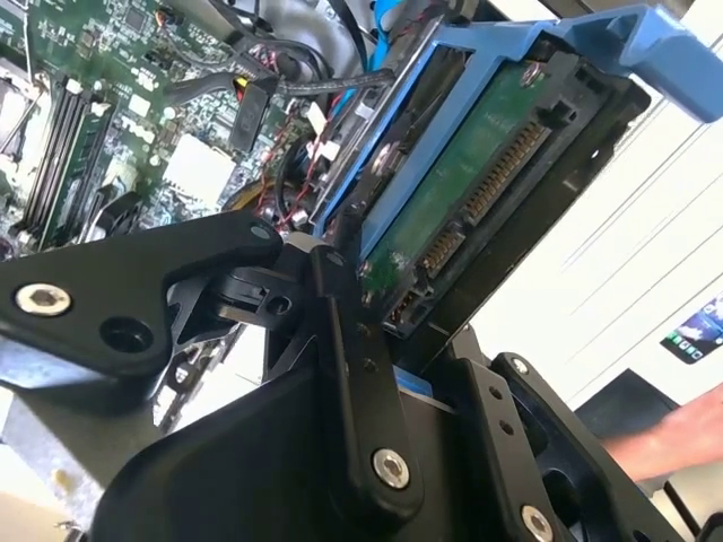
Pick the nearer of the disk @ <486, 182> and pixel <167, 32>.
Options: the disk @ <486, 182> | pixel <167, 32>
the disk @ <486, 182>
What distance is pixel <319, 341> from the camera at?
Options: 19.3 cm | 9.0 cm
9.0 cm
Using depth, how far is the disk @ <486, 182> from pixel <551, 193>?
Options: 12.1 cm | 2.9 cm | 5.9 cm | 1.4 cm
1.4 cm
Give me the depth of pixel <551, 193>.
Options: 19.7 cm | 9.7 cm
9.7 cm
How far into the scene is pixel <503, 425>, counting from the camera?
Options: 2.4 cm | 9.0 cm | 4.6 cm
9.0 cm
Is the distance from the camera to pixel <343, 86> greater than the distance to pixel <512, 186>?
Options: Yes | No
Yes
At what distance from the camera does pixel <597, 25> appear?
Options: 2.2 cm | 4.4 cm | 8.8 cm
8.8 cm
